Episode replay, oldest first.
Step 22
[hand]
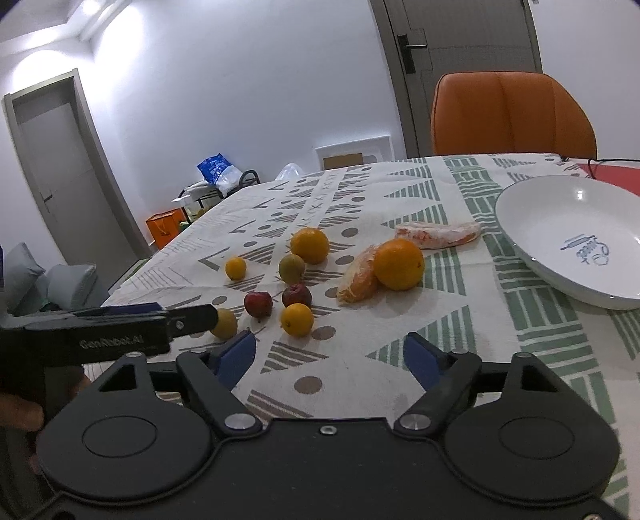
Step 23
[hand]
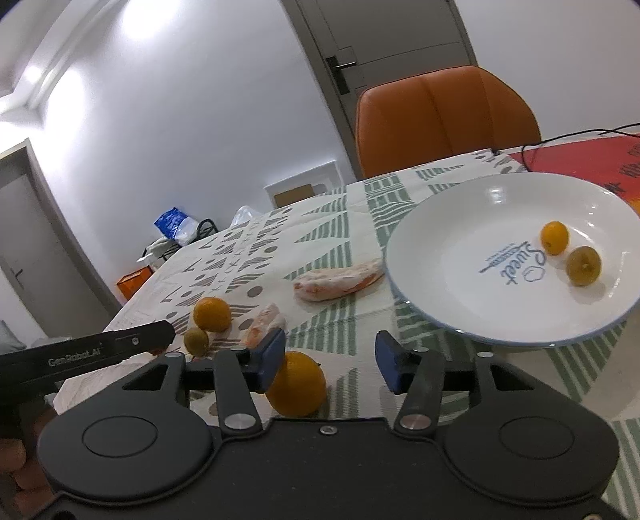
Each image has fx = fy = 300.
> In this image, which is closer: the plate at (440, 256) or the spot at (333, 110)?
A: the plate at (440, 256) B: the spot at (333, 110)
A
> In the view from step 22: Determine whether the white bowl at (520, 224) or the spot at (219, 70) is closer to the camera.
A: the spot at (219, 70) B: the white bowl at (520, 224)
B
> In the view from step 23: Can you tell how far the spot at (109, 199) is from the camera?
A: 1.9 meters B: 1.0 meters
A
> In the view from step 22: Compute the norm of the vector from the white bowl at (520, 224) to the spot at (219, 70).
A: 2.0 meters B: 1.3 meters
A
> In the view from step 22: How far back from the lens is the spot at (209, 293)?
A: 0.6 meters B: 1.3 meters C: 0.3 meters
C
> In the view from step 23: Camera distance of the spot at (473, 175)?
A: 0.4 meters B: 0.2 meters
A
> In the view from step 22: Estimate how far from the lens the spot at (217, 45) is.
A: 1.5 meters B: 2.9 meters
A
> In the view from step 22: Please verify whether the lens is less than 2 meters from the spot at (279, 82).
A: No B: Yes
B
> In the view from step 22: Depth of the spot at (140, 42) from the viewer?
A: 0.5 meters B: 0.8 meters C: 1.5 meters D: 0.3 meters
C
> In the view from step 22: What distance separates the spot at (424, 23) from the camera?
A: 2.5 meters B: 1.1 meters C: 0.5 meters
B
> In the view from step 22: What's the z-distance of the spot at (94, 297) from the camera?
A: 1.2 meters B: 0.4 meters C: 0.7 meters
A
